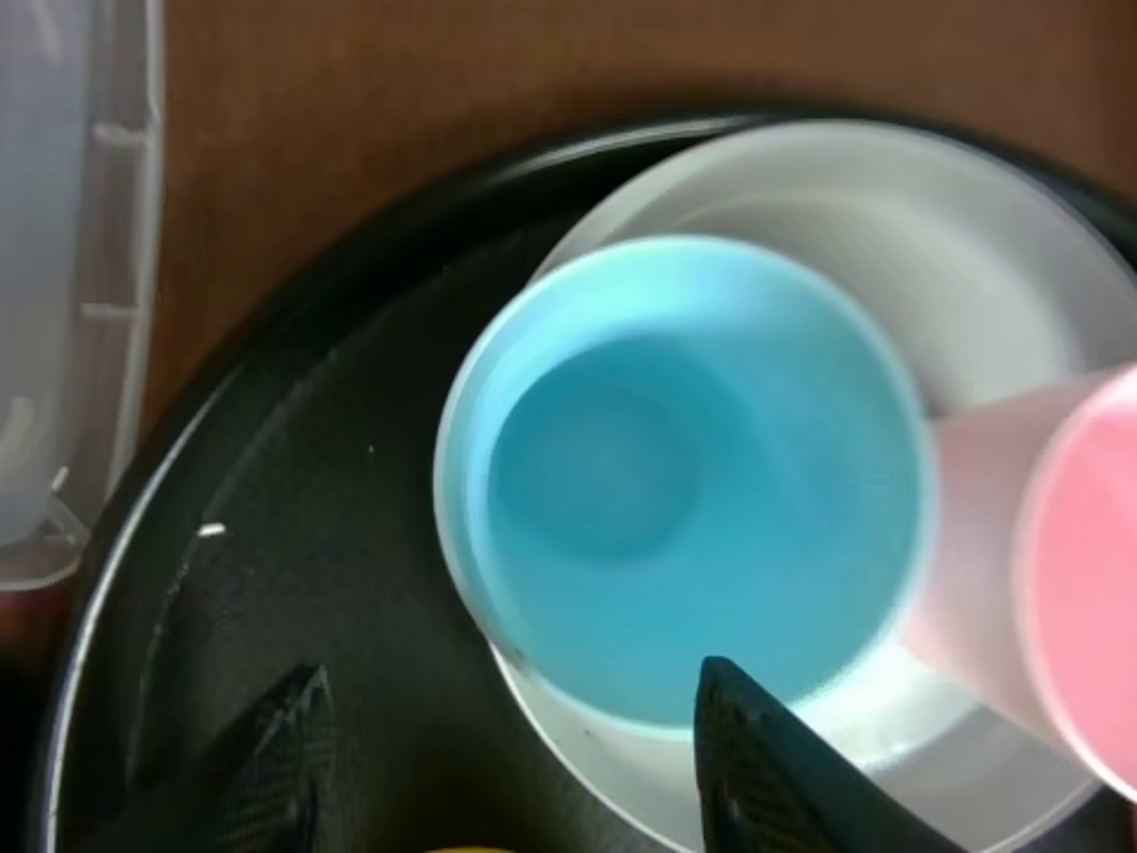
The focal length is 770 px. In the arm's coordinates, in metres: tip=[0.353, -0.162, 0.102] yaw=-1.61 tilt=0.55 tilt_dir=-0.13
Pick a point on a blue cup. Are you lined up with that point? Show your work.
Blue cup: pixel (685, 465)
Where the gripper would land: (493, 594)
Offset right in the picture: about 0.049 m
Offset up in the picture: about 0.034 m
Picture right, in the arm's axes = (cos(yaw), sin(yaw)) = (cos(-1.61), sin(-1.61)) = (-0.039, -0.999)
Picture up, in the arm's axes = (-sin(yaw), cos(yaw)) = (0.999, -0.039)
Move = offset right * picture right + offset up * picture up = 0.049 * (-0.039, -0.999) + 0.034 * (0.999, -0.039) = (0.032, -0.050) m
New position = tip + move = (0.353, -0.162) + (0.032, -0.050) = (0.385, -0.212) m
Distance to move = sqrt(0.032^2 + (-0.050)^2) = 0.059 m
Lined up (within 0.02 m)? 0.059 >= 0.02, so no
